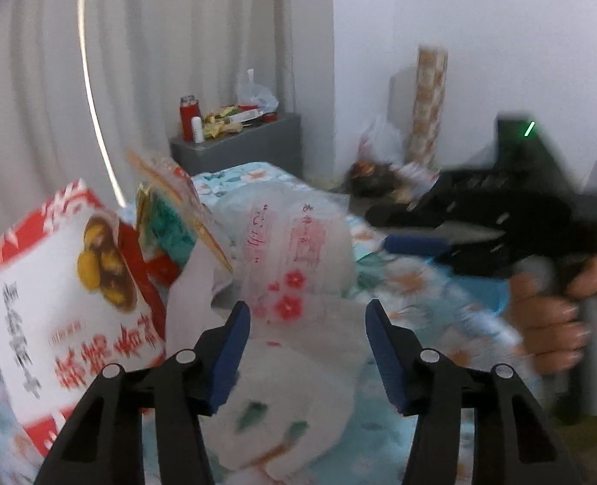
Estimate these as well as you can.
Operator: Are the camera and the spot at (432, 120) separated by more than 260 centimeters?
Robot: No.
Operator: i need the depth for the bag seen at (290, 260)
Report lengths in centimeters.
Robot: 21.0
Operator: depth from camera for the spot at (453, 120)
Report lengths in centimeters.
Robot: 122.7
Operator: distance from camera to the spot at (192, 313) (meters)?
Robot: 0.171
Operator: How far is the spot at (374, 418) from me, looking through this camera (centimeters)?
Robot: 15.9
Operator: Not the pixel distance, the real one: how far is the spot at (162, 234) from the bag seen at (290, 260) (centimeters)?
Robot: 14.8
